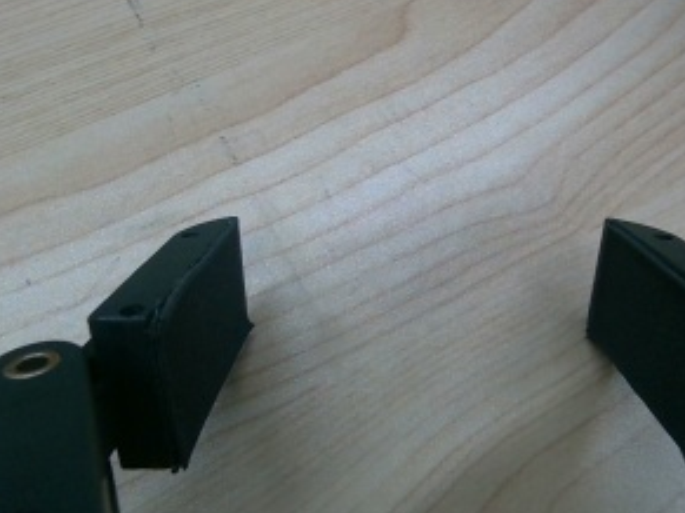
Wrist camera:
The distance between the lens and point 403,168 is 0.123 meters.
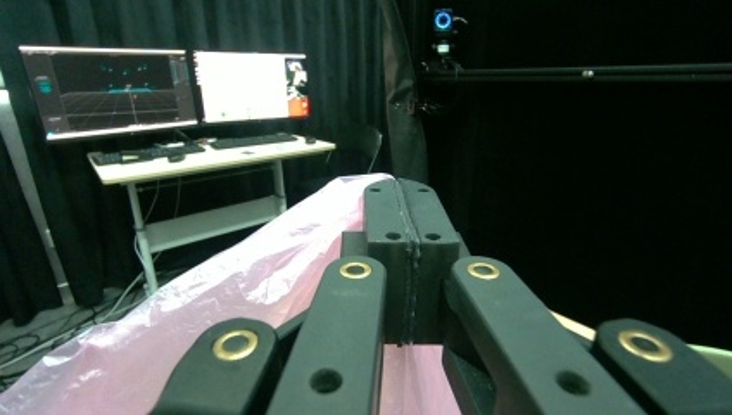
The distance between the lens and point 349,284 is 0.070 meters.
